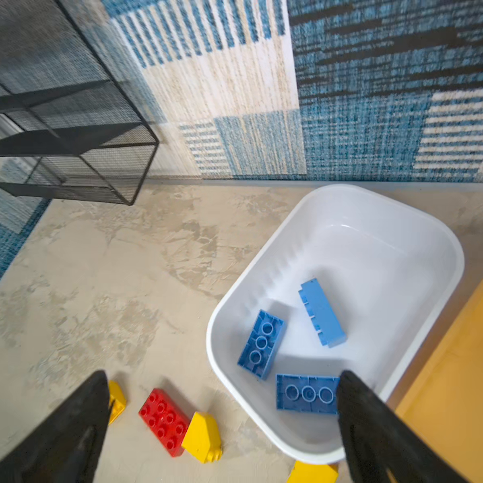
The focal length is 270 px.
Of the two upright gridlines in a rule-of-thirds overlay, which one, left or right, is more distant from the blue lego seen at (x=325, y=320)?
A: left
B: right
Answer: A: left
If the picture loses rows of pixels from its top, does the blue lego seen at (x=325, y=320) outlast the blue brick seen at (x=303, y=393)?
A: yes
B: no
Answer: B: no
